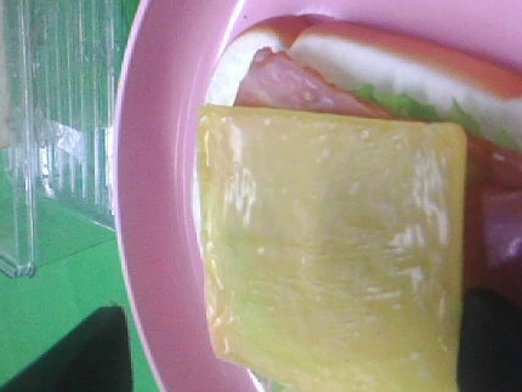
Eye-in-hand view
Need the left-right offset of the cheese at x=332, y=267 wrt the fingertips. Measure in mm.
Right 12 mm.
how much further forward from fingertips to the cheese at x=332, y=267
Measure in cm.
2.4 cm.
